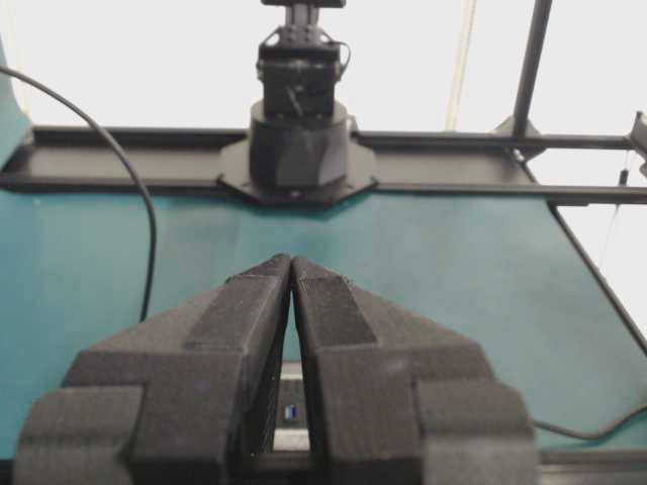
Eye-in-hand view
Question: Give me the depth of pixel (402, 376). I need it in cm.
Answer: 6.4 cm

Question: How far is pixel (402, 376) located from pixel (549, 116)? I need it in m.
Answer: 1.064 m

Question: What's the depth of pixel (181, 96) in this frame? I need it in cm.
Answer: 119.9 cm

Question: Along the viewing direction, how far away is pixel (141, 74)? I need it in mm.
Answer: 1182 mm

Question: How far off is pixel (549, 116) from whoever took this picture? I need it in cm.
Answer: 103.7 cm

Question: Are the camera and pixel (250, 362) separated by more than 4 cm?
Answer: yes

